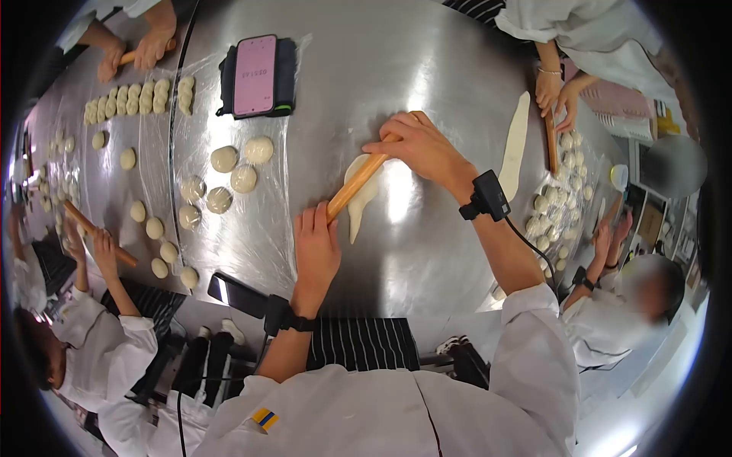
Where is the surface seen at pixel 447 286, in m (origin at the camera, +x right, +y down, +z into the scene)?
(0.247, 0.156, 0.610)

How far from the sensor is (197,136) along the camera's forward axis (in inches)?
14.40

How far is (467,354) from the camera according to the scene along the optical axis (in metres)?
1.759

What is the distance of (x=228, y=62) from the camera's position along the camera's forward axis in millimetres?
285

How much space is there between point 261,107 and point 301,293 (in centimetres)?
32.9

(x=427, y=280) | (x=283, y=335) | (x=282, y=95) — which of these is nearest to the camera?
(x=282, y=95)

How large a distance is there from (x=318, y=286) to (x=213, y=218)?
0.263m

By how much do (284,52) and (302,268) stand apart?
388 mm

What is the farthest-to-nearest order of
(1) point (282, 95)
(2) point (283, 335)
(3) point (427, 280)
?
(3) point (427, 280)
(2) point (283, 335)
(1) point (282, 95)

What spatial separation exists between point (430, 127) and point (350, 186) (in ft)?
0.574

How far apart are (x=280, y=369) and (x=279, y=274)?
22.7 cm

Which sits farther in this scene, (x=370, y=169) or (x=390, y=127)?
(x=370, y=169)

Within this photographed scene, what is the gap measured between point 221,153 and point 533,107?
0.741 meters

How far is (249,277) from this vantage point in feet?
1.627

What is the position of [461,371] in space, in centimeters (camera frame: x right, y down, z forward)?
(90.1, 123.9, 165.1)

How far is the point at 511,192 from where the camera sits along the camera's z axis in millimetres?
498

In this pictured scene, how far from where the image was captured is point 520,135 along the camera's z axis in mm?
440

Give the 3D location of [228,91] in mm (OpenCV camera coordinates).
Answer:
(-229, -244, 307)

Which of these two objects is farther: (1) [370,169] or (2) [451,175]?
(1) [370,169]

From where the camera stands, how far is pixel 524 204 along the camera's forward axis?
0.544m

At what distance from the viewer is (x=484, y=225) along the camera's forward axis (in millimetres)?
331

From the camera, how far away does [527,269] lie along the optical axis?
30.5 cm
